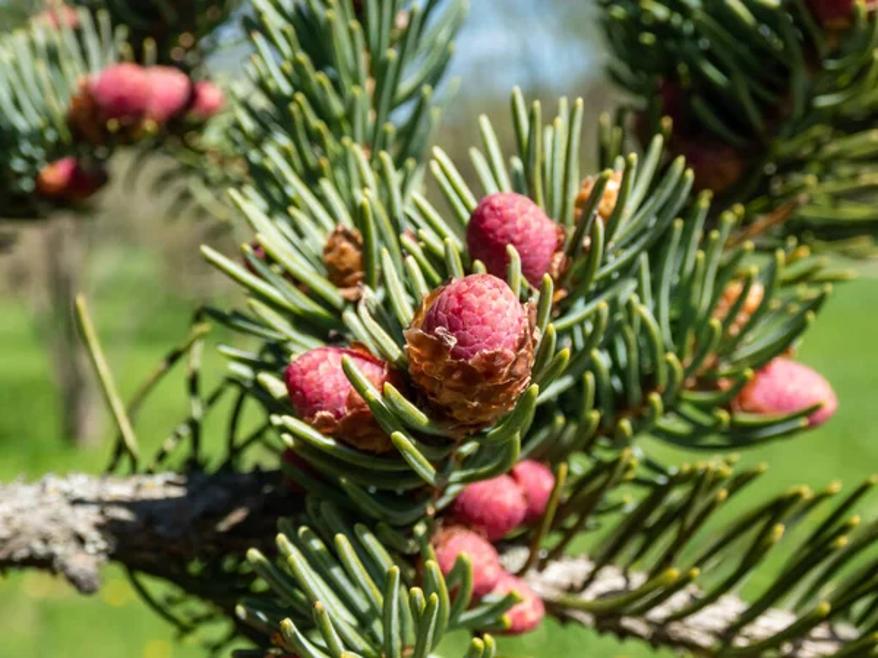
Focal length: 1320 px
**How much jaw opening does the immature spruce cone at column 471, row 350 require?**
Edge to edge, the immature spruce cone at column 471, row 350 spans 1.3 centimeters.

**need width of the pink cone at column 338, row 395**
A grasp on the pink cone at column 338, row 395 requires a jaw opening of about 1.0 centimeters.

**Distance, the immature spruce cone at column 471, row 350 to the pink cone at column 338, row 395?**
Straight-line distance, the immature spruce cone at column 471, row 350 to the pink cone at column 338, row 395: 1.9 centimeters.

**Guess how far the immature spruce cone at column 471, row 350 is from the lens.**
From the viewpoint of this photo, the immature spruce cone at column 471, row 350 is 13.6 centimeters away.

